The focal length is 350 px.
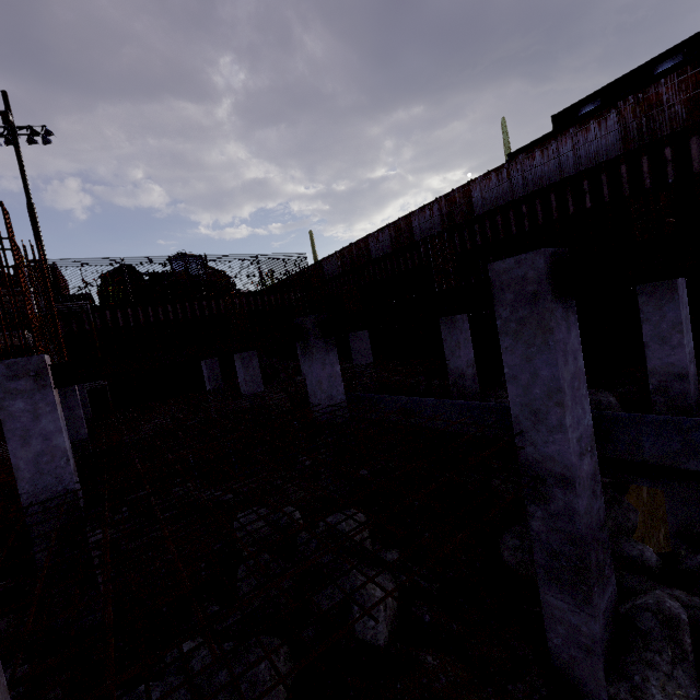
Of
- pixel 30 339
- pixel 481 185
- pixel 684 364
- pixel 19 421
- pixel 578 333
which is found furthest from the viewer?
pixel 481 185

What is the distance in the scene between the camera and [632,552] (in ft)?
17.3

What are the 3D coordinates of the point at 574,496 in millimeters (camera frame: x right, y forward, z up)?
(2402, 3740, -1560)

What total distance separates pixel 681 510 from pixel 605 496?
8.81ft

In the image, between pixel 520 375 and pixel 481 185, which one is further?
pixel 481 185

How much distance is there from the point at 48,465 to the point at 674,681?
8067 mm

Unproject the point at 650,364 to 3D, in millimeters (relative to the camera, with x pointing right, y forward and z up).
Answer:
(6021, 7020, -296)

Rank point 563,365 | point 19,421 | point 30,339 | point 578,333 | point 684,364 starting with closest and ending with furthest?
1. point 563,365
2. point 578,333
3. point 19,421
4. point 684,364
5. point 30,339

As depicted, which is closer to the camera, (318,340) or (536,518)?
(536,518)

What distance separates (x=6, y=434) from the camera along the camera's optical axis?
190 inches

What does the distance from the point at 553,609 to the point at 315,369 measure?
216 inches

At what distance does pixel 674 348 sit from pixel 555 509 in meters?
5.09

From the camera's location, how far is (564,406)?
3660mm

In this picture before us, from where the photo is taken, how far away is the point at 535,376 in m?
3.84

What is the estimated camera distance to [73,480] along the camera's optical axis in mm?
5211

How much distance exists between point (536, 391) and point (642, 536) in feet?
41.8

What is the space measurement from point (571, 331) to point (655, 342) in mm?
4697

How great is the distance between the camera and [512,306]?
3906 millimetres

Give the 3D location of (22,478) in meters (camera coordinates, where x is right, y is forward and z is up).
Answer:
(-4.58, 4.89, -1.80)

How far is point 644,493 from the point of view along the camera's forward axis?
11805 millimetres

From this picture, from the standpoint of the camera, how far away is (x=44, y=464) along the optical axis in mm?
5031

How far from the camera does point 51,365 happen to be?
5367 millimetres

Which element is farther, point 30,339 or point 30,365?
point 30,339
